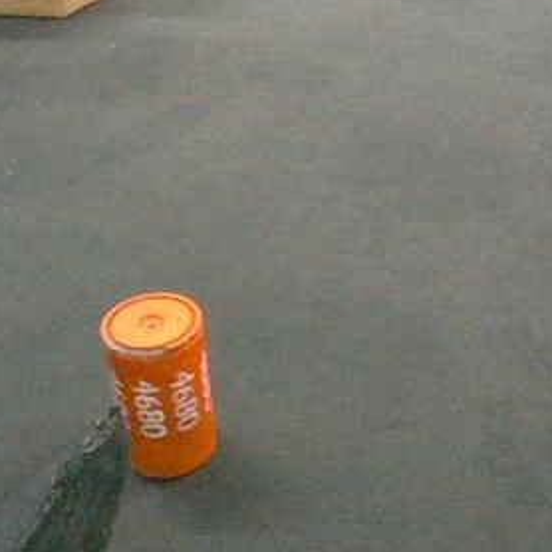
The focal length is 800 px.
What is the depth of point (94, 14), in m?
1.180
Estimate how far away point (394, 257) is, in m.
0.581
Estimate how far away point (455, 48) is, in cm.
105.9
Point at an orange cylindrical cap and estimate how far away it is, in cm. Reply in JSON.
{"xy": [153, 332], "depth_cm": 35.3}
